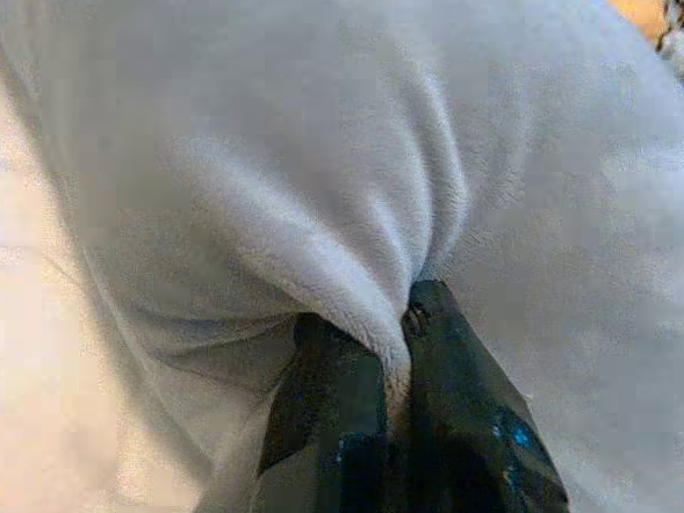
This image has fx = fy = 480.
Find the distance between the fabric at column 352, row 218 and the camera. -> About 76 millimetres
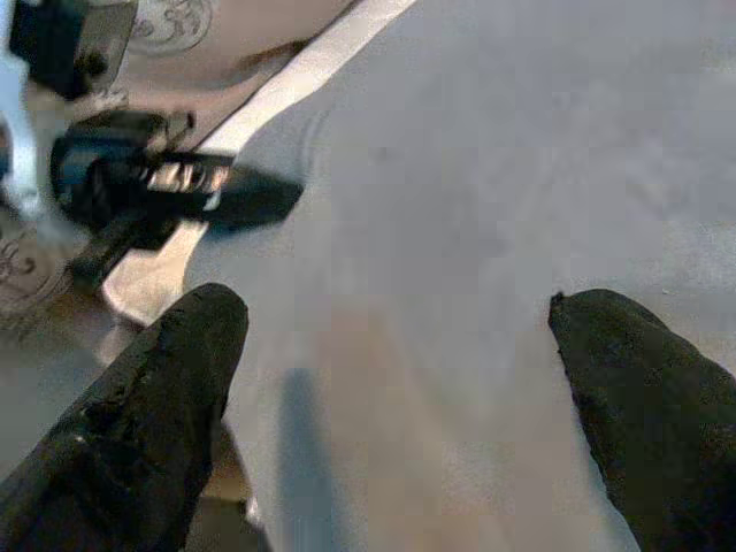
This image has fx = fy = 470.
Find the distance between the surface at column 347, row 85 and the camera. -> About 216 millimetres
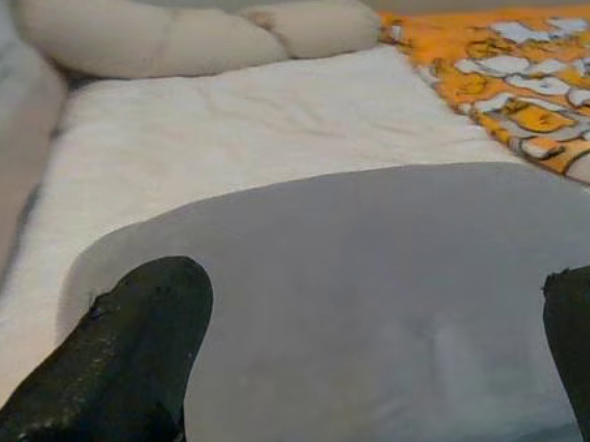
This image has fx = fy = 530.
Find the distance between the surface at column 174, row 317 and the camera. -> About 84 millimetres
